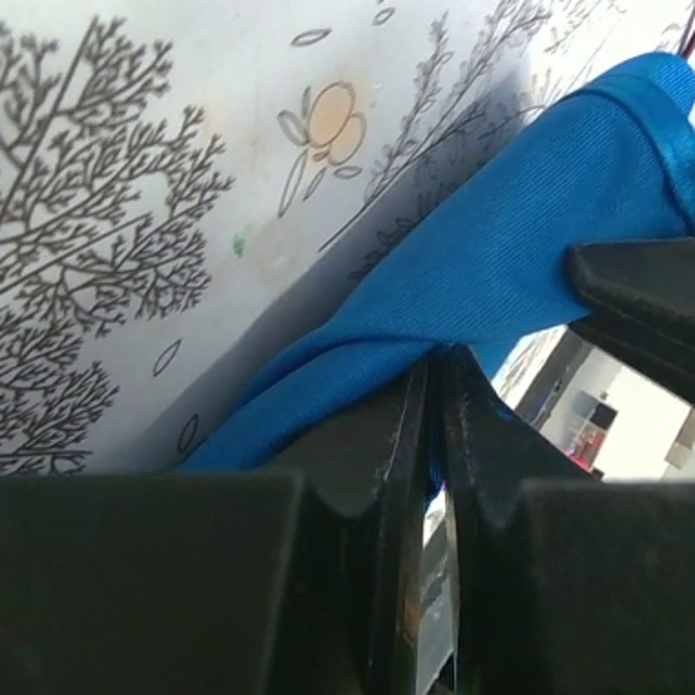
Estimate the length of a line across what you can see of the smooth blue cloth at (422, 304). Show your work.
True size: about 10.0 cm
Edges: (194, 453), (693, 129)
Size in pixels = sqrt((693 - 194)^2 + (453 - 129)^2) = 595 px
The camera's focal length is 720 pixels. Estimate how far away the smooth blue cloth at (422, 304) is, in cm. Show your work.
Distance = focal length * true size / size in pixels = 720 * 10.0 / 595 = 12.1 cm
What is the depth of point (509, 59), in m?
0.15
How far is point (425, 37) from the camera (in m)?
0.12
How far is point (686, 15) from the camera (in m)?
0.27
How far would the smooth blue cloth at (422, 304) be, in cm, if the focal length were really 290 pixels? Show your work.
Distance = focal length * true size / size in pixels = 290 * 10.0 / 595 = 4.9 cm
